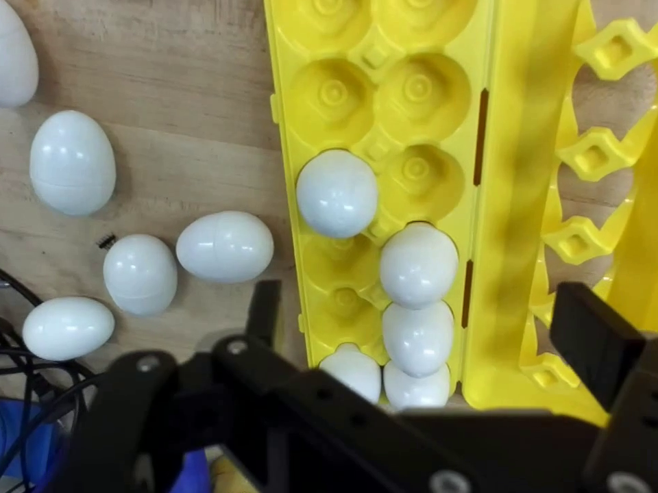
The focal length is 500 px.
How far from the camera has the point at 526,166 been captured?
28.6 centimetres

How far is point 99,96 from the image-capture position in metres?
0.30

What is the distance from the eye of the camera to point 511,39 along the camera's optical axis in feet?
0.82

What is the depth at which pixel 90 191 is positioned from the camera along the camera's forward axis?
0.29 meters

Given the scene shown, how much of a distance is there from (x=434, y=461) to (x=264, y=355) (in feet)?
0.16

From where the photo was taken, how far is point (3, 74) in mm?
259

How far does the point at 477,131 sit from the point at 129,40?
0.640 feet

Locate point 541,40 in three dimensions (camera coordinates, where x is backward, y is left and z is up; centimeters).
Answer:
(-25.6, -10.7, 10.4)

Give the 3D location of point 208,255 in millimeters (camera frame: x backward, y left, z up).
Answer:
(-299, 72, -5)

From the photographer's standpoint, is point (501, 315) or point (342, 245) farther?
point (501, 315)

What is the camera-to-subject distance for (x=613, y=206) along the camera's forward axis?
299 millimetres

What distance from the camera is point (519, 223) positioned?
0.30 m

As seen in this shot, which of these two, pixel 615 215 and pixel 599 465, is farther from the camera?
pixel 615 215

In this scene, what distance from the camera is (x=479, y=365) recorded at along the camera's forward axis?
1.111 feet

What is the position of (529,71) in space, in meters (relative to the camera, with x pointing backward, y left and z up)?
(-0.263, -0.104, 0.091)

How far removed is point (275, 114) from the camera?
0.25 metres

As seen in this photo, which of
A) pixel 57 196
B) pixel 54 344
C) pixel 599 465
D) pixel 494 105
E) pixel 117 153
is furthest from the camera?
pixel 54 344

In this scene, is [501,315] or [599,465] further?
[501,315]

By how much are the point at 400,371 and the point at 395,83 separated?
171 mm

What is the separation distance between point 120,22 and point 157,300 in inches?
6.61

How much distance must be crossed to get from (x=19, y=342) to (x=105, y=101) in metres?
0.23

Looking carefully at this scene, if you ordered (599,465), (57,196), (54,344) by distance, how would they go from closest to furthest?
(599,465), (57,196), (54,344)

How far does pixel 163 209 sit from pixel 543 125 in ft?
0.78
